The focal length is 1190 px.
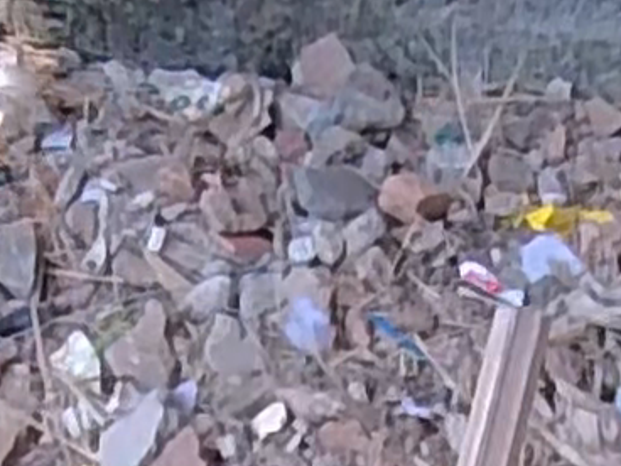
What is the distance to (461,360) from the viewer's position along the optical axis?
3.957ft

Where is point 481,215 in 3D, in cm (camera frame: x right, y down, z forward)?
(20.9, -2.2, 144.2)

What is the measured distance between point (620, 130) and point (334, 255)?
0.448 metres

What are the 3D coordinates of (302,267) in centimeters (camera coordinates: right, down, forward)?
(-0.8, 3.9, 132.5)

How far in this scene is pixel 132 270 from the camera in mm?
1376

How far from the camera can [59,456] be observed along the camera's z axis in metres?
1.177

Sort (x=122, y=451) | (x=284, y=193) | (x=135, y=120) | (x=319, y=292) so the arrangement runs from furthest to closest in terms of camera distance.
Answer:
(x=135, y=120) → (x=284, y=193) → (x=319, y=292) → (x=122, y=451)

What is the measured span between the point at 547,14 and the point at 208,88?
461mm

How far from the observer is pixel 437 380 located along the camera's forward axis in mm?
1194

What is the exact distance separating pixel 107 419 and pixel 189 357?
0.107 m

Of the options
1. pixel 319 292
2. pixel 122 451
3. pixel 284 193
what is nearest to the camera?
pixel 122 451

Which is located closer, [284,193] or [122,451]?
[122,451]

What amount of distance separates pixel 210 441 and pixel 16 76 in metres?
0.707

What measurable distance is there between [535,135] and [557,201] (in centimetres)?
11.4

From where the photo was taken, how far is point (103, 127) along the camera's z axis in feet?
5.217

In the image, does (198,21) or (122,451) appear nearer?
(122,451)

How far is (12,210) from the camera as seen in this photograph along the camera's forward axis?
1460 mm

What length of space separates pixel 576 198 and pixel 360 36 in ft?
1.264

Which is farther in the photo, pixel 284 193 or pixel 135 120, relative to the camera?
pixel 135 120

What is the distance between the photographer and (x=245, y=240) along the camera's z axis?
1.377 metres

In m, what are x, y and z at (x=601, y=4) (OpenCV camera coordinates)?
(0.373, -0.293, 1.521)

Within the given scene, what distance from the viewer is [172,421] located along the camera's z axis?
117.5cm

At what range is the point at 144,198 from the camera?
143.6cm
